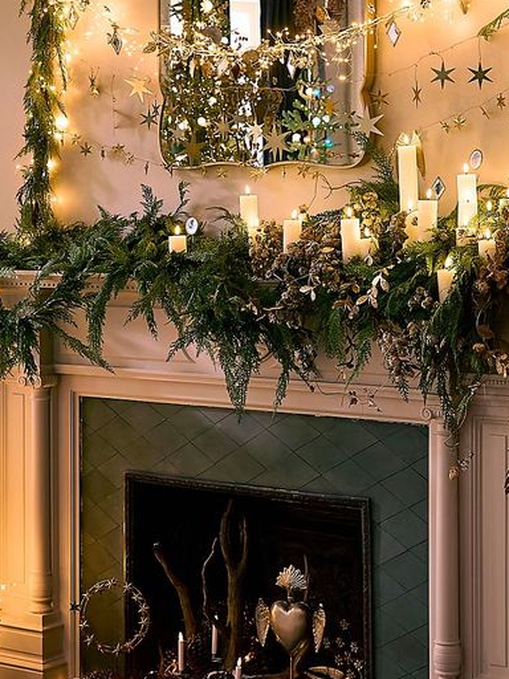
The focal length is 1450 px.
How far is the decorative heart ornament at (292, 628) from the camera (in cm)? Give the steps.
Endpoints: (289, 604), (289, 655)
True span ≈ 13.8 cm
Span in pixels = 655 − 604 = 51 px
Depth = focal length × true span / span in pixels = 1450 × 13.8 / 51 = 392.4 cm
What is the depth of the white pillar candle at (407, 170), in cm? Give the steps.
Endpoints: (408, 136), (407, 214)
True span ≈ 19.0 cm
Span in pixels = √((408 − 407)² + (214 − 136)²) = 78 px
Depth = focal length × true span / span in pixels = 1450 × 19.0 / 78 = 353.2 cm
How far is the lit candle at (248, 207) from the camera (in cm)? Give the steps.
Endpoints: (247, 186), (250, 234)
True span ≈ 12.6 cm
Span in pixels = √((250 − 247)² + (234 − 186)²) = 48 px
Depth = focal length × true span / span in pixels = 1450 × 12.6 / 48 = 380.6 cm
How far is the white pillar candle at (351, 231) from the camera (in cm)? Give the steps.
Endpoints: (347, 207), (347, 262)
True span ≈ 13.3 cm
Span in pixels = 262 − 207 = 55 px
Depth = focal length × true span / span in pixels = 1450 × 13.3 / 55 = 350.6 cm
